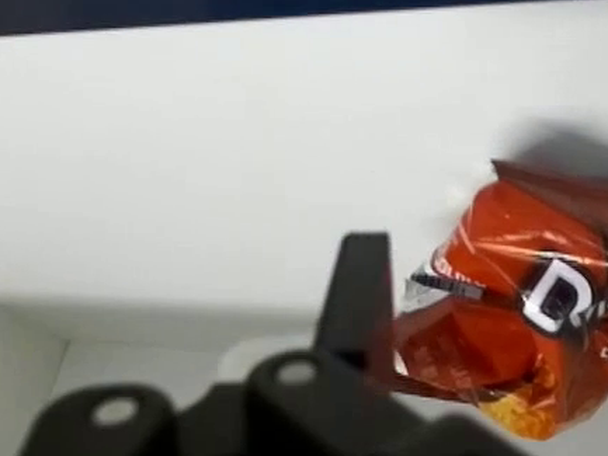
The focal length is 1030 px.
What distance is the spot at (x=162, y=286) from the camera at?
51.4 cm.
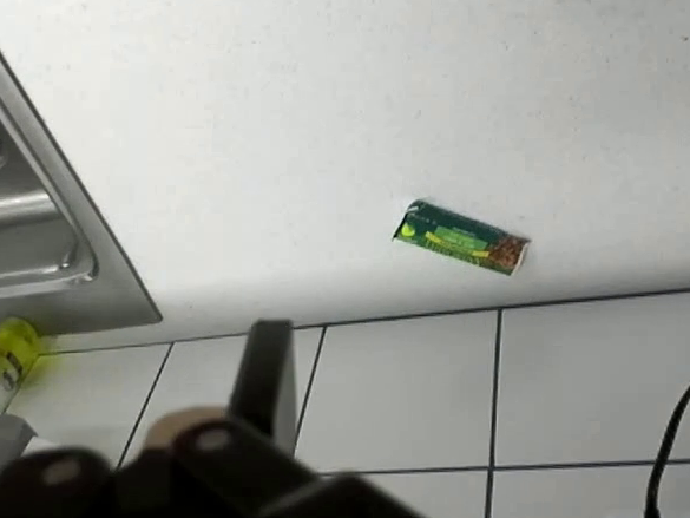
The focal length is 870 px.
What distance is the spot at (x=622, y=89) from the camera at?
72.4 cm.
